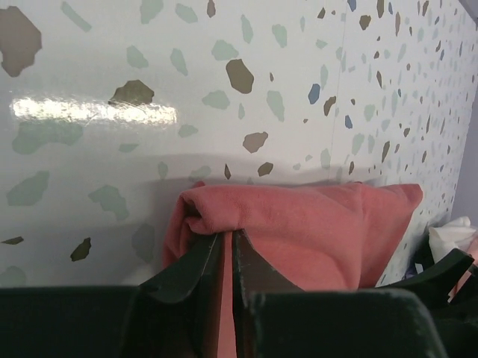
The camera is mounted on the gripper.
How much does the wrist need to advance for the fingertips to be even with the red cloth seen at (331, 238), in inches?
Answer:
0.8 in.
Does the red cloth seen at (331, 238) appear on the left or right relative to the tool tip?
Answer:
Right.
